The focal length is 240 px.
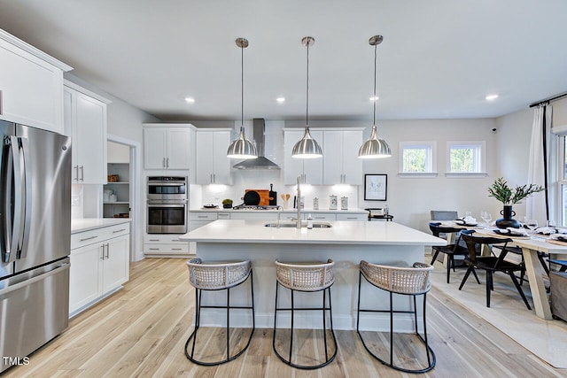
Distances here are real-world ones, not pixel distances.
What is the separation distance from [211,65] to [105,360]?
297 cm

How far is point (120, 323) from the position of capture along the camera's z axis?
236 cm

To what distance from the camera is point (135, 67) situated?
9.41ft

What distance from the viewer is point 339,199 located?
5.03 meters

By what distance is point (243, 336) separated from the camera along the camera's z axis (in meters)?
2.15

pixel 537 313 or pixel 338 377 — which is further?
pixel 537 313

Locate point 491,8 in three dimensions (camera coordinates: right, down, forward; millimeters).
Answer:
(1622, -1411, 1868)

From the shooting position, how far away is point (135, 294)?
3.01 metres

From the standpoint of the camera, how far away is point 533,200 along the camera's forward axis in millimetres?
3986

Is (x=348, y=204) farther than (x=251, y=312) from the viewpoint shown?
Yes

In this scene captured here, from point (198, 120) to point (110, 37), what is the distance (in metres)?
2.83

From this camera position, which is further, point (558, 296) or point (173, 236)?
point (173, 236)

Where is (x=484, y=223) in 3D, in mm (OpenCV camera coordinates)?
(3252, 560, 3877)

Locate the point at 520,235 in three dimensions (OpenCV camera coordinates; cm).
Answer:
(274, 54, 277)

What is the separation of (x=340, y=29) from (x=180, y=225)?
403cm

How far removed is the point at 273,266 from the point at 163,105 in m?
3.58

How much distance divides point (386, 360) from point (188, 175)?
13.5 feet

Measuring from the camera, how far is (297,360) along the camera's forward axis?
1853 millimetres

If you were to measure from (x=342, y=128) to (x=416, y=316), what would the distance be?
136 inches

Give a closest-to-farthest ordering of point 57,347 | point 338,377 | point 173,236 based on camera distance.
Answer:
point 338,377, point 57,347, point 173,236

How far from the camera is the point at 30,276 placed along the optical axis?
1831 mm

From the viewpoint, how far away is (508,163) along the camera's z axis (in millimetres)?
4551

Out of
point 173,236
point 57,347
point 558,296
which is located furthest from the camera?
point 173,236
